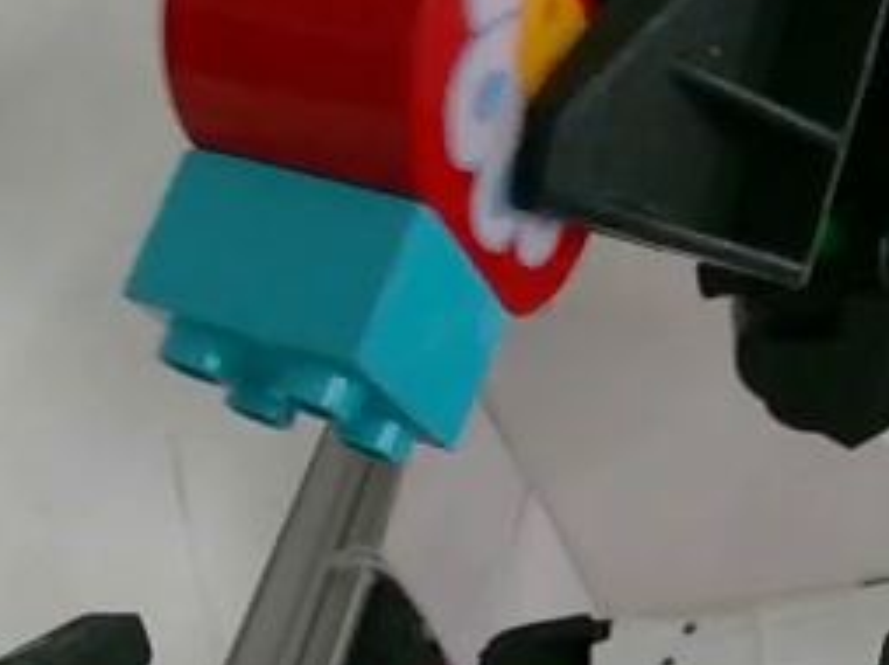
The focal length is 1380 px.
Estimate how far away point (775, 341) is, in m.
0.353
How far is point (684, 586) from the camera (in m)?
1.013
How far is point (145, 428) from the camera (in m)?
0.599
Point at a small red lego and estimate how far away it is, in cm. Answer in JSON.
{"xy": [365, 19], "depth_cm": 14.0}
